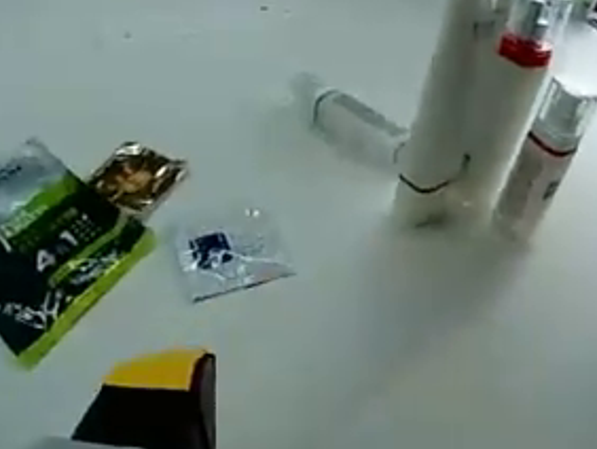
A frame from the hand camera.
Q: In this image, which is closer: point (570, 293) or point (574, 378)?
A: Point (574, 378).
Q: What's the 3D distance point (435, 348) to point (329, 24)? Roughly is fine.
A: 48 centimetres.
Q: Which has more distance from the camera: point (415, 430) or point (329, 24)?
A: Point (329, 24).
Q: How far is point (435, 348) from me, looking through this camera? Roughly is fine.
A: 23 centimetres.
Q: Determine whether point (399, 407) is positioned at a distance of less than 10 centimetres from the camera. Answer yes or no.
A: No.
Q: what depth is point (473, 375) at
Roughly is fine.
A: 22 centimetres.
